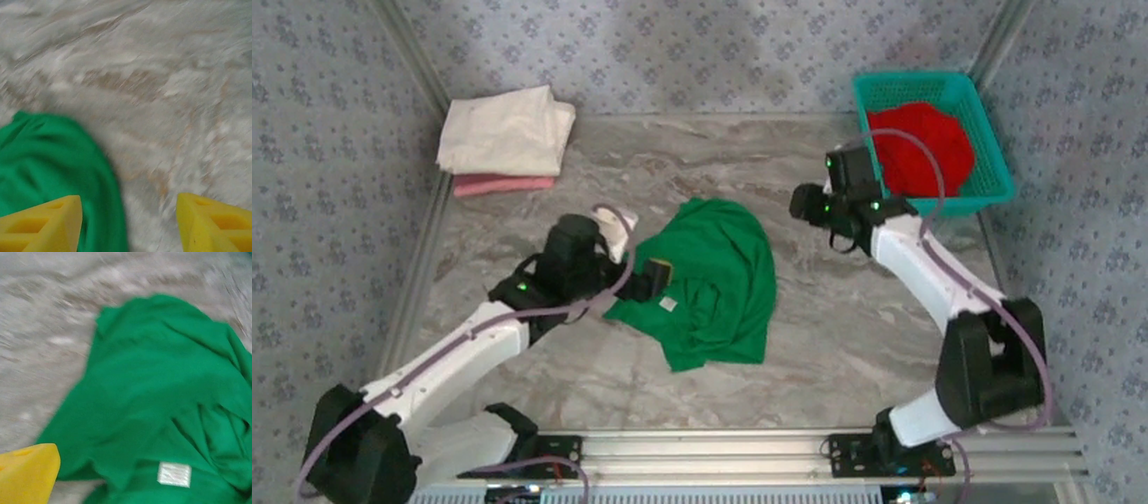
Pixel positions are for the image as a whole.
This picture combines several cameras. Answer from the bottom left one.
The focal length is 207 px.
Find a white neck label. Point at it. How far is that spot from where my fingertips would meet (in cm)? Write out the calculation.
Where the fingertips would meet: pixel (159, 455), depth ≈ 9.3 cm
White neck label: pixel (174, 473), depth ≈ 21.1 cm
Forward = object depth - fingertip depth = 21.1 - 9.3 = 11.8 cm
Right of the fingertips ≈ 1.7 cm
Down from the fingertips ≈ 6.3 cm
Total distance = √(forward² + right² + down²) = √(11.8² + 1.7² + 6.3²) = 13.5 cm
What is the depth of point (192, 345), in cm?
28.3
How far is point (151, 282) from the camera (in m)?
0.381
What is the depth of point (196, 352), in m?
0.280
